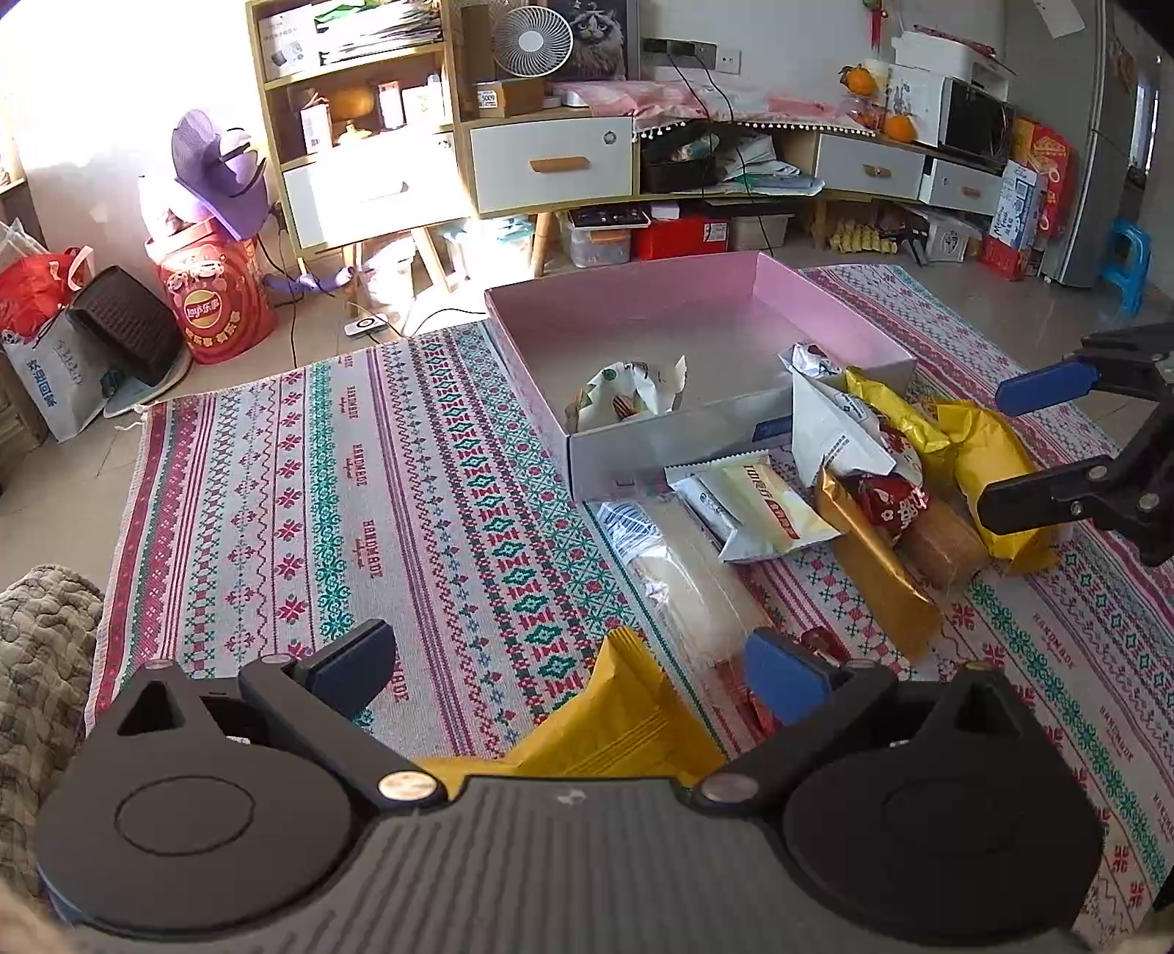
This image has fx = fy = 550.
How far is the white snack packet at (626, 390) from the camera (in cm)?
30.1
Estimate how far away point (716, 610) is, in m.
0.223
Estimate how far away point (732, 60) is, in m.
1.130
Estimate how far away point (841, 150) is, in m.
1.127
